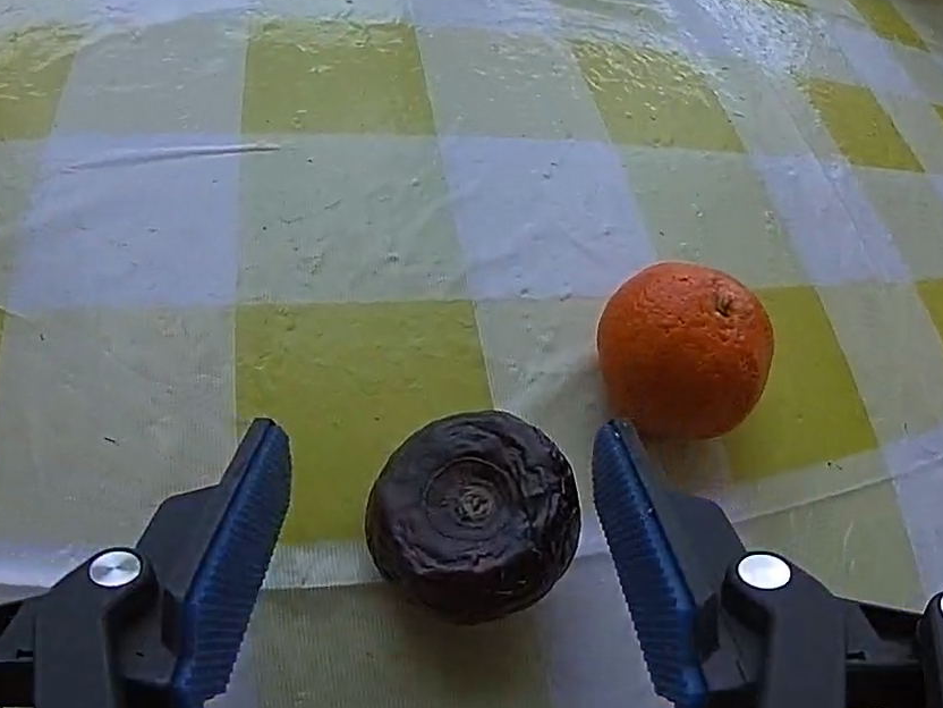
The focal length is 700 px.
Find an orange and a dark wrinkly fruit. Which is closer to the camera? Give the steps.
Orange: at (682, 337), depth ≈ 13.9 cm
Dark wrinkly fruit: at (475, 506), depth ≈ 11.6 cm
Compare the depths: 11.6 < 13.9
Closer: dark wrinkly fruit
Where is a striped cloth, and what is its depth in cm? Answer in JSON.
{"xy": [85, 31], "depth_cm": 20.1}
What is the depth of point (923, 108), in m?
0.297
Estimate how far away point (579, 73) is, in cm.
23.5
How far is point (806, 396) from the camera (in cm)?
17.4
